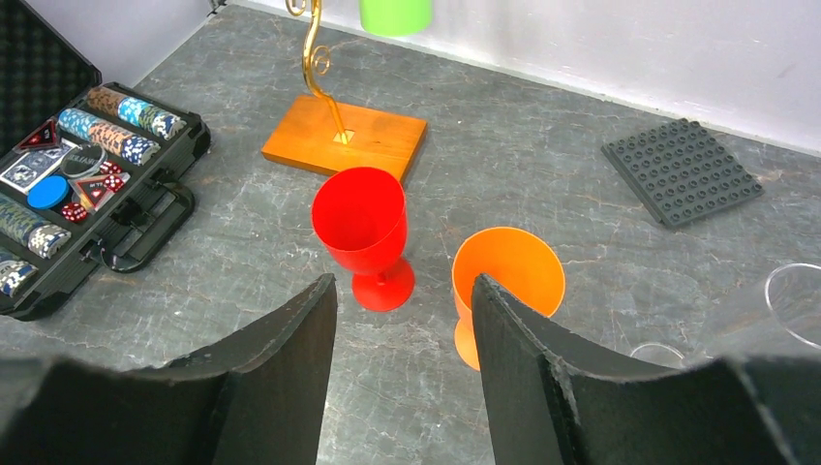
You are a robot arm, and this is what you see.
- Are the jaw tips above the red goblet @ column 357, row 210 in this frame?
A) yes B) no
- B
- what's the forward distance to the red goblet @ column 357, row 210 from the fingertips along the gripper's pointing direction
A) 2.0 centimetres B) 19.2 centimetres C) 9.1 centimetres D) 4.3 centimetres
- B
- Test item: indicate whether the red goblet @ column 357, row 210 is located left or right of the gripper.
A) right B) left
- B
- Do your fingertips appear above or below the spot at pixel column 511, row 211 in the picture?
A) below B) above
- A
